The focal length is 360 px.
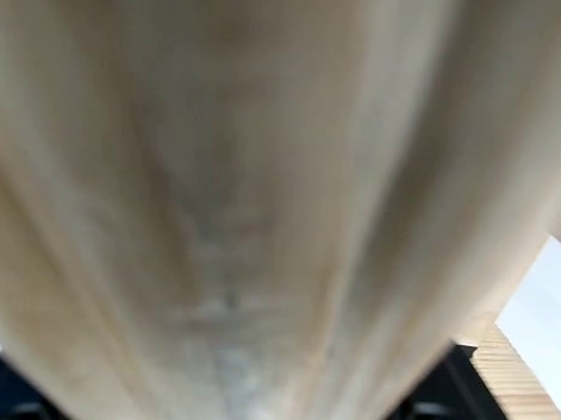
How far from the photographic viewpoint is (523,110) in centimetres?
6.6

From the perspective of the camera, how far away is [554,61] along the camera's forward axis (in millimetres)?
66

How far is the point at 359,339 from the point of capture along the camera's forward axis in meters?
0.06

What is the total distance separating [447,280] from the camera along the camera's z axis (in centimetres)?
6.9

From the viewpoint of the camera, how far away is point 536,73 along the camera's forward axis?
0.213 ft

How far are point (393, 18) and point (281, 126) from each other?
0.070ft

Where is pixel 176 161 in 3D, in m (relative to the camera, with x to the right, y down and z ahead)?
(-0.016, -0.007, 0.053)

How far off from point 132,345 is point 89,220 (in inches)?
0.89

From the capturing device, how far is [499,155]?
2.64 inches

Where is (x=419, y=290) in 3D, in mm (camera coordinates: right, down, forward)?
(24, 14, 66)

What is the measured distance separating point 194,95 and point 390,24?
0.03 metres

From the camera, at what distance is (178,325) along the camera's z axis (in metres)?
0.06

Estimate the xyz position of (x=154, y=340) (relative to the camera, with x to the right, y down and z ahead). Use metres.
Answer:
(-0.022, 0.022, 0.059)

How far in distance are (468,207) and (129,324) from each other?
62mm

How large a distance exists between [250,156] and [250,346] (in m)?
0.03

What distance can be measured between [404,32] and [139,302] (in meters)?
0.06

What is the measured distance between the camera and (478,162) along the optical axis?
65 mm

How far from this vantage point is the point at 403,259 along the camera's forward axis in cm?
6.4
